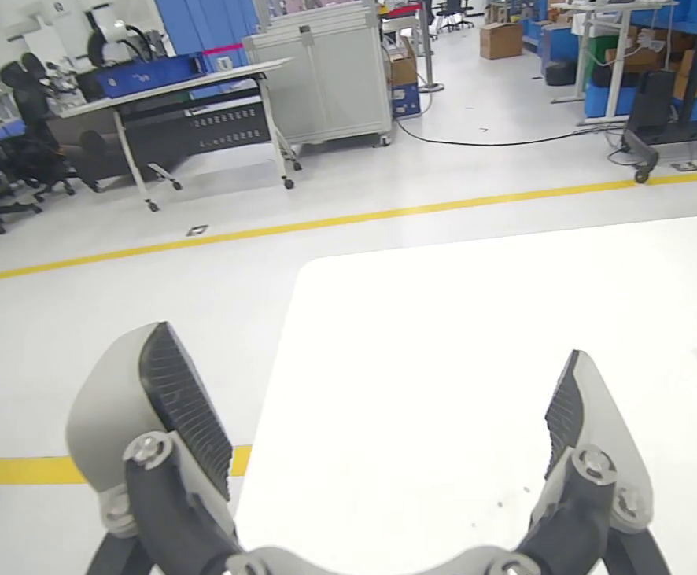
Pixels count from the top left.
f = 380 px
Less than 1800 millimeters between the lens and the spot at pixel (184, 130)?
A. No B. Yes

A.

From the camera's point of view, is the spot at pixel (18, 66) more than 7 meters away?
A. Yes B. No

B.

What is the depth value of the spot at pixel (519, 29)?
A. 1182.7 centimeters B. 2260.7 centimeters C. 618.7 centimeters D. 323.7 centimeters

C.

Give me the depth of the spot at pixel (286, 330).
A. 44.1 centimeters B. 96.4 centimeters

A.

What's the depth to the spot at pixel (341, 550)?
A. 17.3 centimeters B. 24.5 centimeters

B.

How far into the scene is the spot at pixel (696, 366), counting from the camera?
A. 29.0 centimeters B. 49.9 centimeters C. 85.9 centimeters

A.

